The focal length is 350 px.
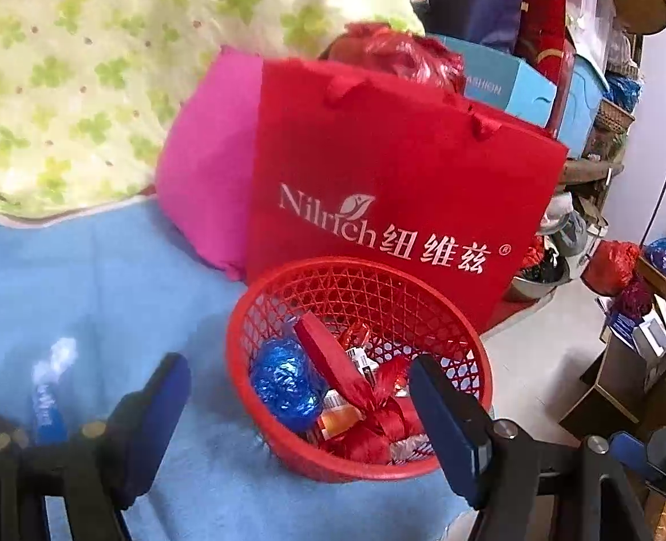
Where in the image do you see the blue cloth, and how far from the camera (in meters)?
(11, 286), 0.414 meters

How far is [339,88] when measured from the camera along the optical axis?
0.936ft

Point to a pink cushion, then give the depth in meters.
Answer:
(206, 159), 0.501 meters

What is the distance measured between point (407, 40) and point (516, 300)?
1180mm

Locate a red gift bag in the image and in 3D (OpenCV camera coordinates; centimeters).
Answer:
(388,183), at (5.6, -8.5, 33.5)

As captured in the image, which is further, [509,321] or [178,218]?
[509,321]

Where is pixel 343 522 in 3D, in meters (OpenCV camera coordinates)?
(0.017, 0.249, 0.283)

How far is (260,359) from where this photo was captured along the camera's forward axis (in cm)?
29.0

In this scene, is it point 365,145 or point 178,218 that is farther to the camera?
point 178,218

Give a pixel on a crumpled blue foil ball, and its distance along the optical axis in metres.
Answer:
(286, 382), 0.285 metres

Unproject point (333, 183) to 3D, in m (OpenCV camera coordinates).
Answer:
(0.001, -0.091, 0.361)

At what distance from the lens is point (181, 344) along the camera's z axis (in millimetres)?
414

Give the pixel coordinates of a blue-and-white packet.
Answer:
(49, 389)

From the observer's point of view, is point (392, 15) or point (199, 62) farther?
point (199, 62)

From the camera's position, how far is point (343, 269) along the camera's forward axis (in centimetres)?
38.9

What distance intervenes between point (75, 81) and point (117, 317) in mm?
745

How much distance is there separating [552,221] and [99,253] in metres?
1.440

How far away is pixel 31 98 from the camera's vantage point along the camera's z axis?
1.938 ft

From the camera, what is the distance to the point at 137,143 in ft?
2.593

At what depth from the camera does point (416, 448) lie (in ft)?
0.917

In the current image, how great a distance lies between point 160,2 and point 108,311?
0.820m

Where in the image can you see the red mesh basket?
(478, 365)

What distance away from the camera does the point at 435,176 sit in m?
0.320
